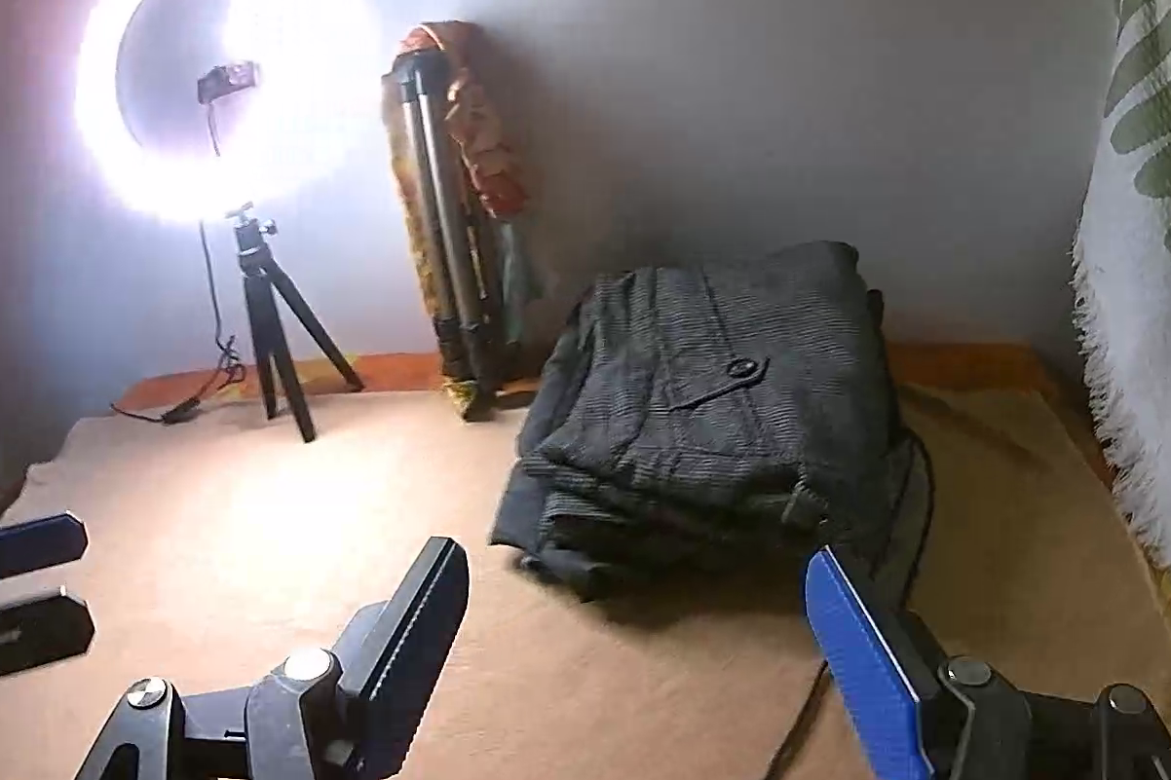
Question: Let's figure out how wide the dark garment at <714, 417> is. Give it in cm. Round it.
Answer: about 24 centimetres

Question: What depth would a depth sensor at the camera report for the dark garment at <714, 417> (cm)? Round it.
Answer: about 34 centimetres

